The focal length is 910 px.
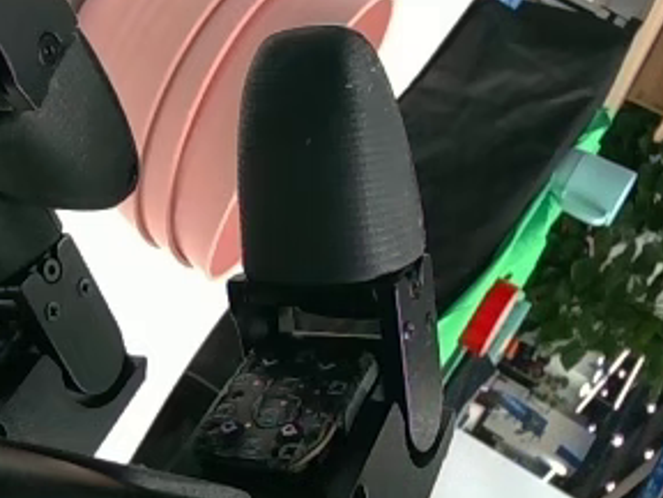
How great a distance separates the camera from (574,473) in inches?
207.12

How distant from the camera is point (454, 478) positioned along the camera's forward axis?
2202 millimetres

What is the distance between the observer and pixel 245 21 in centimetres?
28.9

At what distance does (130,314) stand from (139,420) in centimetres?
13.0

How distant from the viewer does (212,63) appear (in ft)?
0.940

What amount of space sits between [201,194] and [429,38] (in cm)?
47.0

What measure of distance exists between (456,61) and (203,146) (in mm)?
882

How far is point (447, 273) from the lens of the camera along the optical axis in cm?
101.8

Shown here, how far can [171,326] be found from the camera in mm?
564

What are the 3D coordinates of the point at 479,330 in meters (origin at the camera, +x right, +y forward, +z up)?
(0.174, 1.060, -0.096)

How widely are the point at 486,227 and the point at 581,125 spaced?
0.652 feet

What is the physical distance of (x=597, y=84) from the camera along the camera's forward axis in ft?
3.724

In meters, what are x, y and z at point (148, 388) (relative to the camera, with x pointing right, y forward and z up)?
(-0.117, 0.580, -0.090)

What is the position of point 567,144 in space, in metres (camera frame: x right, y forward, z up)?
(0.287, 1.115, 0.127)

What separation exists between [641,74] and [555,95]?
1247 mm

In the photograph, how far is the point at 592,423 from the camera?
5.255 m

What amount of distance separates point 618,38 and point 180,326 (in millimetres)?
808

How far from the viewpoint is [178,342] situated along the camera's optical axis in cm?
58.8
